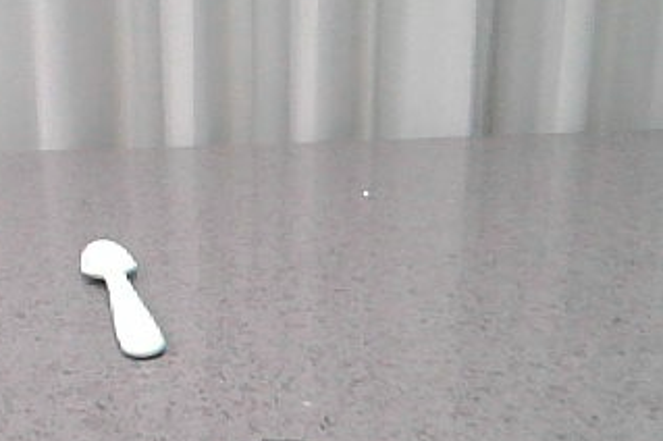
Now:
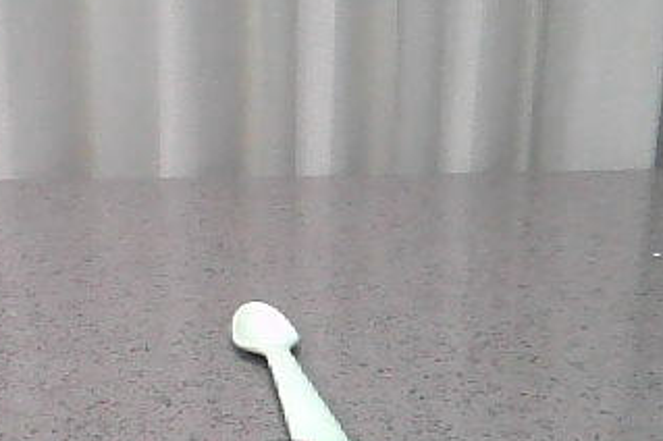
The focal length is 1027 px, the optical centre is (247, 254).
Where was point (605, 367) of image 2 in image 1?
[380, 280]
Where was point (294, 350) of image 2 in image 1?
[130, 275]
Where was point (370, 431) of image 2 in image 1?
[183, 329]
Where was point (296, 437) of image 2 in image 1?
[118, 332]
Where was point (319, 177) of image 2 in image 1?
[183, 147]
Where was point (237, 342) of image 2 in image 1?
[83, 270]
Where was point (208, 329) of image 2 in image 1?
[64, 264]
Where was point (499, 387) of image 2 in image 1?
[292, 297]
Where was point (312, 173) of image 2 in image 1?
[178, 144]
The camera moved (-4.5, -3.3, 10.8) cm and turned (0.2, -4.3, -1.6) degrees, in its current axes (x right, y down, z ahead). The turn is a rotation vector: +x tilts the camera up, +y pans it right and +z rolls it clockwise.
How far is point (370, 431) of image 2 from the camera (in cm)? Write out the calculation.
Match in image 1: (183, 329)
Lens distortion: small
Without the rotation = (183, 329) rotated by (-0.2, 4.3, 1.6) degrees = (258, 332)
Disparity in x = 258 - 370 = -112 px
Pixels from centre = 258 - 247 = 11 px
Depth = (focal length * move right - pixels from centre * move ahead) / disparity = (1027 * (-4.5) - 11 * 10.8) / (-112) = (-4621.5 - 118.8) / (-112) = -4740.3 / (-112) = 42.3 cm
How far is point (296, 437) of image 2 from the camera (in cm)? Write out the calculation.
Match in image 1: (118, 332)
Lens distortion: small
Without the rotation = (118, 332) rotated by (-0.2, 4.3, 1.6) degrees = (194, 333)
Disparity in y = 333 - 437 = -104 px
Pixels from centre = 333 - 254 = 79 px
Depth = (focal length * move down - pixels from centre * move ahead) / disparity = (1027 * (-3.3) - 79 * 10.8) / (-104) = (-3389.1 - 853.2) / (-104) = -4242.3 / (-104) = 40.8 cm
